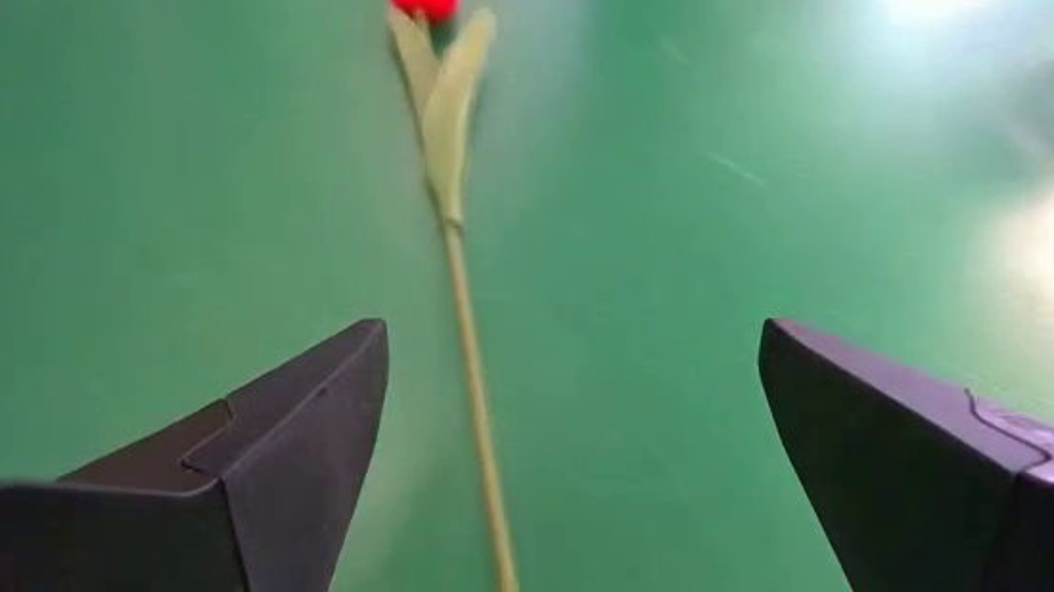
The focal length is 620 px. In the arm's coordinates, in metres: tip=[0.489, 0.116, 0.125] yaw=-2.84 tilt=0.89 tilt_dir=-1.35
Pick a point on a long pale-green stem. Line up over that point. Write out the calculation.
Long pale-green stem: at (466, 305)
Where the gripper would land: (526, 475)
Error right in the image ≈ -0.024 m
Error up in the image ≈ 0.060 m
Image right, in the arm's axes = (cos(yaw), sin(yaw)) = (cos(-2.84), sin(-2.84)) = (-0.955, -0.297)
Image up, in the arm's axes = (-sin(yaw), cos(yaw)) = (0.297, -0.955)
Move = error right × image right + error up × image up = -0.024 × (-0.955, -0.297) + 0.060 × (0.297, -0.955) = (0.041, -0.050) m
New position = tip + move = (0.489, 0.116) + (0.041, -0.050) = (0.530, 0.066) m
Distance to move = √(0.041² + (-0.050)²) = 0.065 m
Lined up before moving (within 0.02 m)? 0.065 ≥ 0.02, so no
